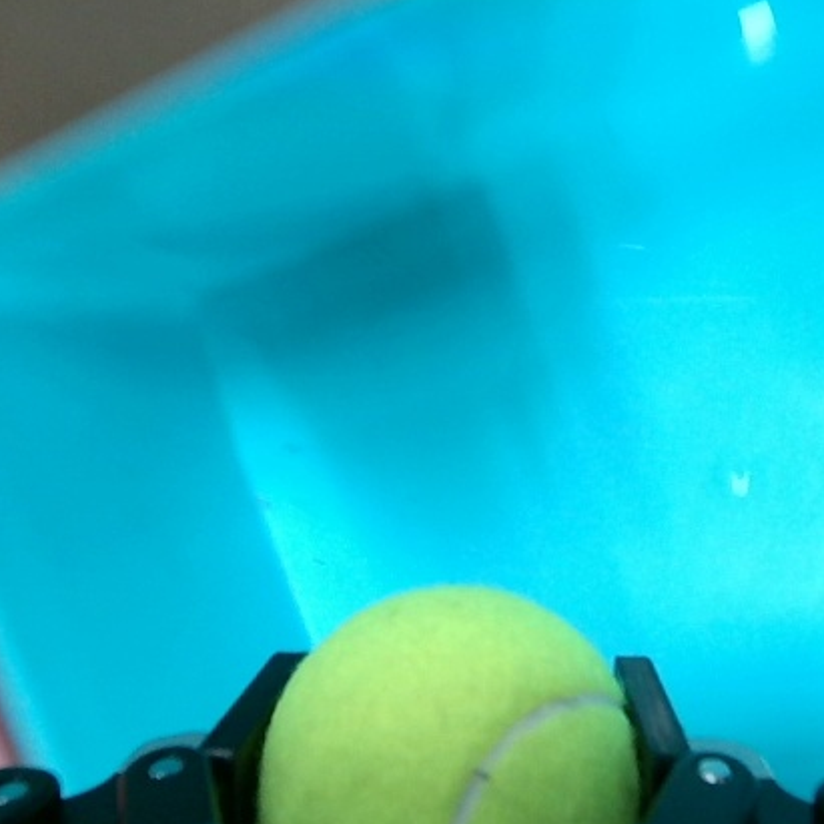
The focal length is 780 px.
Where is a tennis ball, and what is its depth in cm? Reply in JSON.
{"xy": [448, 746], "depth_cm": 11.6}
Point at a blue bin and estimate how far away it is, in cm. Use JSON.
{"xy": [670, 281], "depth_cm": 23.2}
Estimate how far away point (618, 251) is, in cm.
23.4
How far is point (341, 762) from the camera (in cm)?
11.5
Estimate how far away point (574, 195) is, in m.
0.23
